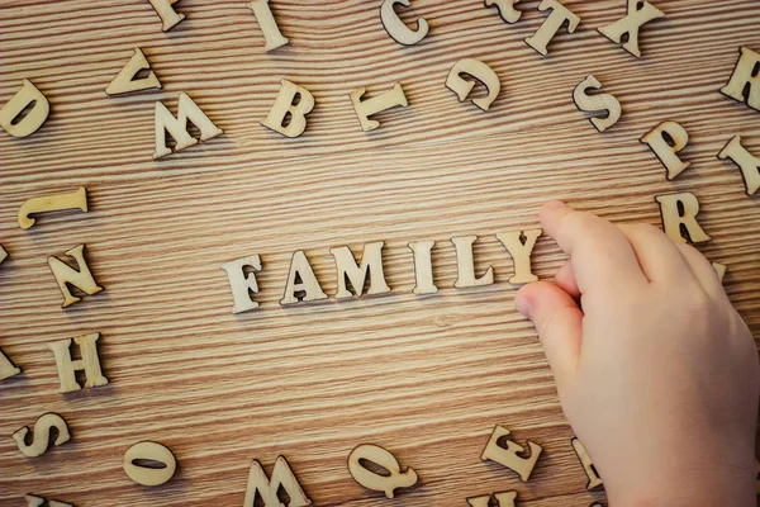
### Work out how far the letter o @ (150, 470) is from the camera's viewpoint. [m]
0.331

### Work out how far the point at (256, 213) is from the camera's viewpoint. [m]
0.333

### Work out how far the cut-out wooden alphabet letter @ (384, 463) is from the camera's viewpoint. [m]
0.332

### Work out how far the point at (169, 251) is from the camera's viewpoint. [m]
0.334

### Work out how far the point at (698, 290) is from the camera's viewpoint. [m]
0.301

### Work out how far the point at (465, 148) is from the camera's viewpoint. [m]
0.335

